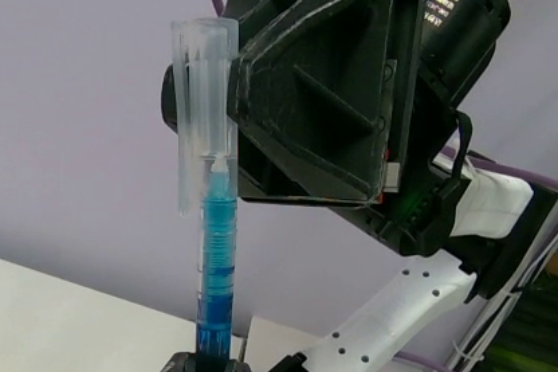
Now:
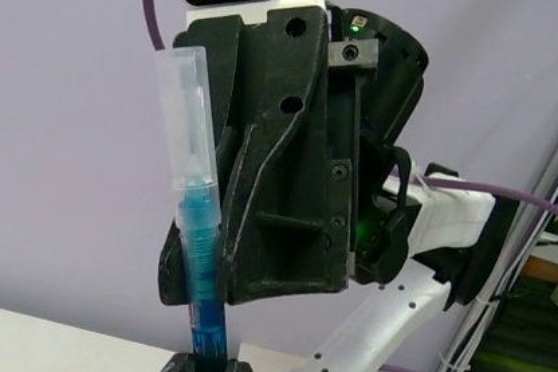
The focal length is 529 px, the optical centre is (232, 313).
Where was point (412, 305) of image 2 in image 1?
[435, 293]
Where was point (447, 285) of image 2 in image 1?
[472, 276]
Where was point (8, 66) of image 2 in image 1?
[35, 10]
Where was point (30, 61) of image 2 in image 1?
[57, 6]
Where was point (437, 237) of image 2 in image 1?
[474, 222]
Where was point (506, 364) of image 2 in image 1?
[511, 358]
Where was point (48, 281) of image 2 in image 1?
[62, 238]
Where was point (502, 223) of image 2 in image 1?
[538, 212]
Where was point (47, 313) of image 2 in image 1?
[59, 271]
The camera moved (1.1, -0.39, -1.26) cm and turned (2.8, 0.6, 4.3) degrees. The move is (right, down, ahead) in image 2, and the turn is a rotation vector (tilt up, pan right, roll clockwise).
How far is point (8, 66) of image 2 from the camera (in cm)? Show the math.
Match in image 1: (35, 10)
Lens distortion: small
With the camera's turn undone = (35, 10) rotated by (-2.8, -0.6, -4.3) degrees = (13, 58)
Parallax in y = 58 - 66 = -8 px, too small to triangulate
Estimated depth ~ 63.7 cm
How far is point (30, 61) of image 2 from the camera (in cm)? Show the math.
Match in image 1: (57, 6)
Lens distortion: small
With the camera's turn undone = (57, 6) rotated by (-2.8, -0.6, -4.3) degrees = (34, 52)
Parallax in y = 52 - 61 = -9 px, too small to triangulate
Estimated depth ~ 63.1 cm
